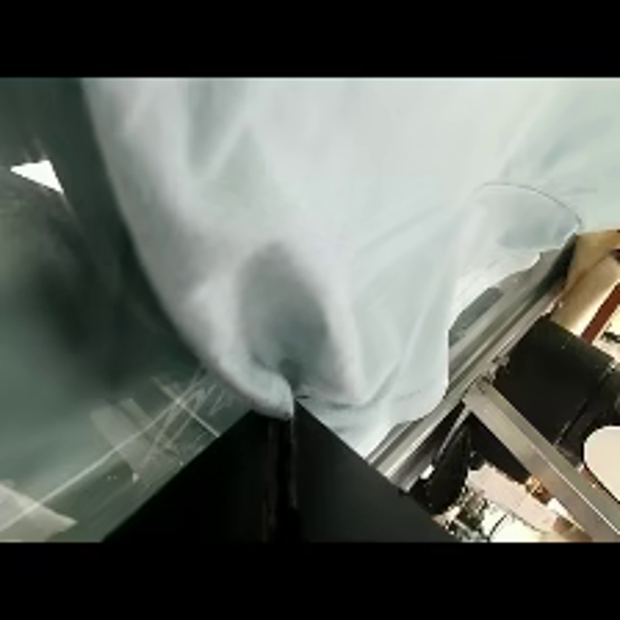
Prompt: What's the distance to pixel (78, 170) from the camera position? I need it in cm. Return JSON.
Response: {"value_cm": 10.1}

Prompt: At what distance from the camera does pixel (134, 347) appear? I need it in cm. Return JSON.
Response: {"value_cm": 13.6}

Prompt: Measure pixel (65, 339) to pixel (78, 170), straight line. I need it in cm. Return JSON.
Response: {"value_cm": 3.3}

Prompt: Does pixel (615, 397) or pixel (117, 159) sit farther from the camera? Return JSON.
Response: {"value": "pixel (615, 397)"}

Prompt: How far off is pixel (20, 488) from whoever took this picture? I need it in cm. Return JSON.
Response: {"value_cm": 13.4}

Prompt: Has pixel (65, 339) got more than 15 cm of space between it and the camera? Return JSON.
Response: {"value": false}

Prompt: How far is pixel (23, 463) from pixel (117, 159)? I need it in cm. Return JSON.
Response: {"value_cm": 6.5}

